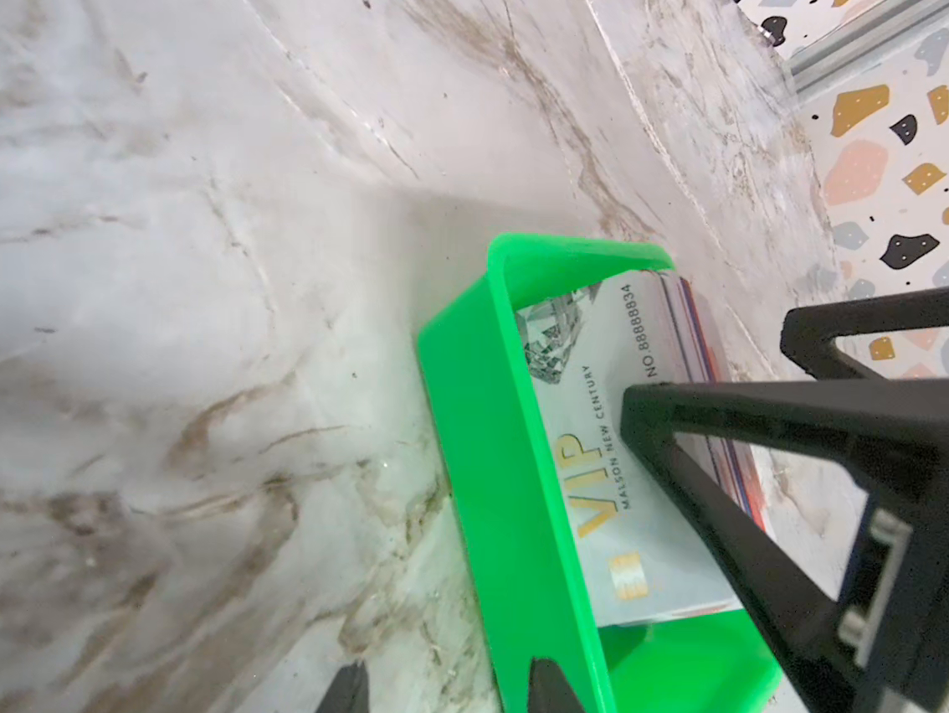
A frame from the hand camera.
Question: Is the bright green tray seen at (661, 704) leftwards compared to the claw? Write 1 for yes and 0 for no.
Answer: 0

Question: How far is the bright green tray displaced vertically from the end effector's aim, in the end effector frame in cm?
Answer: From the hand camera's perspective, the bright green tray is offset from the gripper centerline by 6.4cm down.

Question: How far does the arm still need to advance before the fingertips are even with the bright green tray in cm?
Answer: The bright green tray lies ahead of the gripper tips, along the gripper axis, by 4.2cm.

